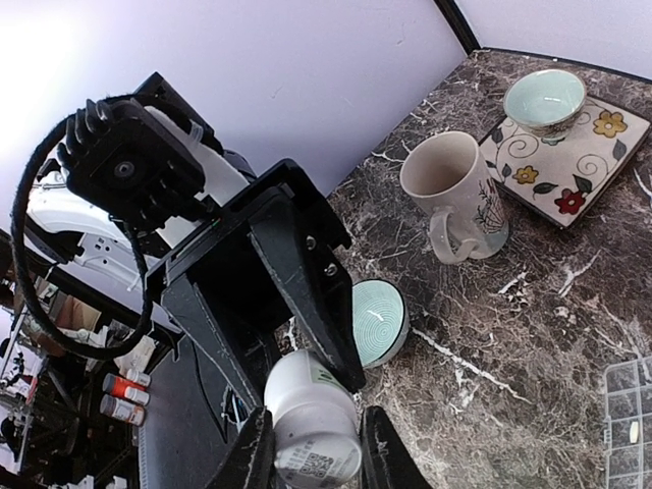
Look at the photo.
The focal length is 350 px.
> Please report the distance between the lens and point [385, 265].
0.502 meters
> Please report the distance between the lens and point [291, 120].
0.653 meters
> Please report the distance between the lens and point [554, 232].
0.342 meters
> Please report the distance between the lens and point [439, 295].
0.413 meters
